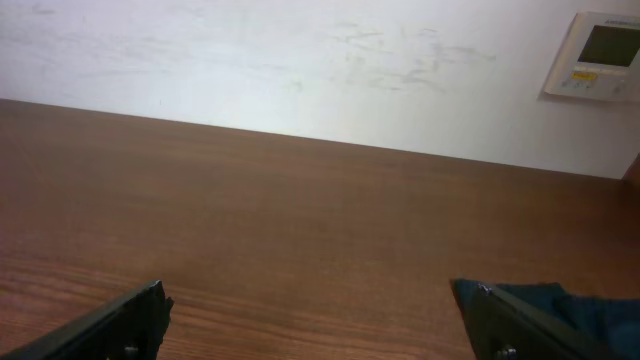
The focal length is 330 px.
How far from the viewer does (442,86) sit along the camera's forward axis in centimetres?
56.4

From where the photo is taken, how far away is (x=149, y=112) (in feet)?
2.095

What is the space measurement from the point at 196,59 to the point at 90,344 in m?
0.597

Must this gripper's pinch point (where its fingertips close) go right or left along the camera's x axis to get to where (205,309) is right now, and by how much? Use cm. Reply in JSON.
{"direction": "left", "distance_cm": 9.8}

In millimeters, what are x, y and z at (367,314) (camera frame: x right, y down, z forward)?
(46, 125, 298)

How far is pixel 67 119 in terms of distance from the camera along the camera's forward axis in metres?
0.600

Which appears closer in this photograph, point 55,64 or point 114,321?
point 114,321

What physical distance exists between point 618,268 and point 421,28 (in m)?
0.424

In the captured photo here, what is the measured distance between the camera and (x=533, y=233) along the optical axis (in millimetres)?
435

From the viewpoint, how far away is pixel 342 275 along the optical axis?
0.337m

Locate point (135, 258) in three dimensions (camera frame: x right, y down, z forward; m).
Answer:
(-0.185, 0.081, 0.328)

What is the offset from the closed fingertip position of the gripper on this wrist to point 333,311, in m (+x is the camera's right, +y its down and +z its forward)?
(0.015, 0.087, 0.203)

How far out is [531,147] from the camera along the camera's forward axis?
60.1cm

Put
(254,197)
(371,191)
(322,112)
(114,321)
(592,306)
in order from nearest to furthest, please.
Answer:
1. (114,321)
2. (592,306)
3. (254,197)
4. (371,191)
5. (322,112)

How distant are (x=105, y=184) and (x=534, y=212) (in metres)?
0.615

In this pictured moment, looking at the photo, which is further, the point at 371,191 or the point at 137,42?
the point at 137,42

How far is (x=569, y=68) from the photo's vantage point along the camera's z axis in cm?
52.4

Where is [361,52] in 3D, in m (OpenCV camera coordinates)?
(0.075, -0.214, 0.548)

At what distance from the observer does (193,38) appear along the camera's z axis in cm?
56.2

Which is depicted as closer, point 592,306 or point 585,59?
point 592,306

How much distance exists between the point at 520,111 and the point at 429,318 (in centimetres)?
44.9

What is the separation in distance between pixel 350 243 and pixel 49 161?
454 millimetres

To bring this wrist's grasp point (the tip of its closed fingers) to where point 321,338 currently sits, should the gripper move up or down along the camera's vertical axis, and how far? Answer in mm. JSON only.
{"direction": "down", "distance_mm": 100}

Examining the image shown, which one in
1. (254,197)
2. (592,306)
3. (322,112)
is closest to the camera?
(592,306)

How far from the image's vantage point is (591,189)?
0.566m

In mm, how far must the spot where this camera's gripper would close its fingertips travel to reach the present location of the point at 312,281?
241

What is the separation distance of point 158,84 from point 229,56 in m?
0.154
